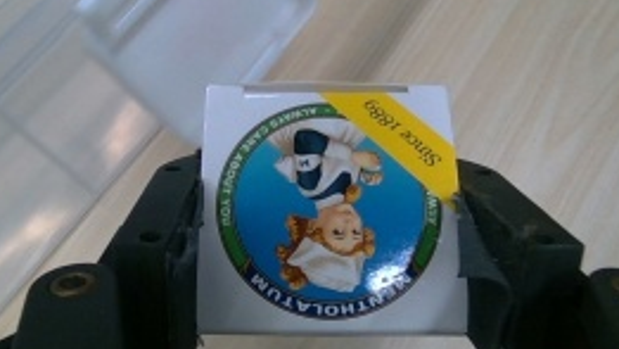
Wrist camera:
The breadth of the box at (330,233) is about four centimetres.
